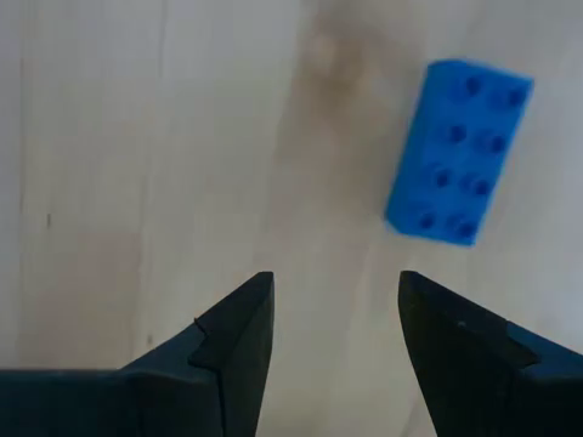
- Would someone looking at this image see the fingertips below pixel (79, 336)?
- No.
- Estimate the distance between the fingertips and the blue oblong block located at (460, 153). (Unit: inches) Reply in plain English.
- The distance from the fingertips to the blue oblong block located at (460, 153) is 3.0 in.
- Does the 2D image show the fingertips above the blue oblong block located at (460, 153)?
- No.
